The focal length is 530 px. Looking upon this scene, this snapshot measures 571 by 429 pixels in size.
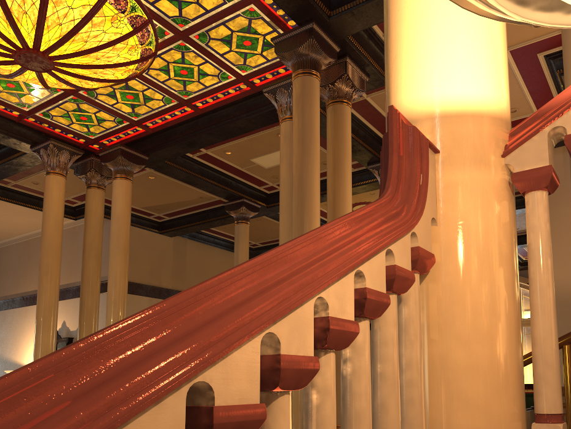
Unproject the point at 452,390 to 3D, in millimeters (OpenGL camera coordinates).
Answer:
(403, -412, -1199)

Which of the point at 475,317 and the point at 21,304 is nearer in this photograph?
the point at 475,317

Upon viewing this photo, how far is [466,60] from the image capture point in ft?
4.77

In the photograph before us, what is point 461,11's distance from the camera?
1497mm

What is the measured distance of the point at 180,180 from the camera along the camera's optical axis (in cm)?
1215

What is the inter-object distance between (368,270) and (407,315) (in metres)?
0.27

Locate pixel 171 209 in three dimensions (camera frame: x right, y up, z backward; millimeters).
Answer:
(-3043, 81, -14967)

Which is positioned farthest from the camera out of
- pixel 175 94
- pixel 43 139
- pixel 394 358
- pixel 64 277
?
pixel 64 277

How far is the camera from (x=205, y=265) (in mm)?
17334

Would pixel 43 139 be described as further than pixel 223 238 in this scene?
No

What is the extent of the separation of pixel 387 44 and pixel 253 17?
634cm

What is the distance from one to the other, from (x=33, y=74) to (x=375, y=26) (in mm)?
4622

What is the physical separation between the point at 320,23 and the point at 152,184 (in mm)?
7189

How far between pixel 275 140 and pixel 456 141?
968 centimetres

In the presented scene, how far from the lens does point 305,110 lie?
709cm

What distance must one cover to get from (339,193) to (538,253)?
6.18 m

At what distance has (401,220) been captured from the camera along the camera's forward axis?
116cm

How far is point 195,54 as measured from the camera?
27.6ft

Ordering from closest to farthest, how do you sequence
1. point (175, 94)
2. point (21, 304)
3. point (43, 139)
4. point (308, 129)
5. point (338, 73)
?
1. point (308, 129)
2. point (338, 73)
3. point (175, 94)
4. point (43, 139)
5. point (21, 304)

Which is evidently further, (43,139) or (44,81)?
(43,139)

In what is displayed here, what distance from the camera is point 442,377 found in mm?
1218

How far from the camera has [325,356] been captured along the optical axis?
2.85 feet

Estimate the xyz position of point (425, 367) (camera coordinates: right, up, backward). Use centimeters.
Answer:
(35, -37, -125)
